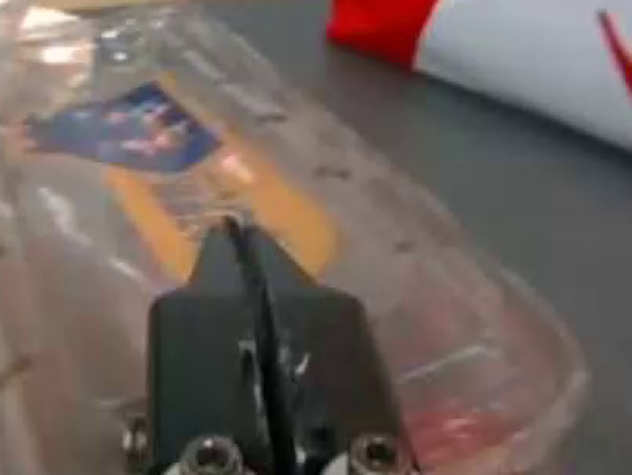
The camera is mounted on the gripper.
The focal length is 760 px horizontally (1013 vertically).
Checking: how far is the spot at 490,389 from my camera right now?
A. 11.6 cm B. 19.5 cm
Answer: B.
I'd like the distance from the camera to the spot at 262,27.
A. 24.1 cm B. 77.5 cm C. 43.2 cm D. 13.4 cm
Answer: C.
How far does the spot at 406,246 sit from the spot at 331,160?
A. 5.8 cm B. 3.7 cm
Answer: A.
Is it the case that the spot at 331,160 is closer to the camera than the spot at 507,121?
A. No B. Yes
Answer: B.
I want to know how far the spot at 406,246 is from the camera.
A. 15.3 cm B. 25.0 cm C. 9.4 cm D. 5.8 cm
Answer: B.
what depth is the spot at 576,455 at
A. 9.1 cm B. 17.8 cm
Answer: B.
Kindly provide the distance between the spot at 576,455 and the spot at 262,27.
A. 29.7 cm B. 17.7 cm
Answer: A.
I'd like to know the distance between the spot at 490,389 and the spot at 525,402.
Answer: 0.8 cm
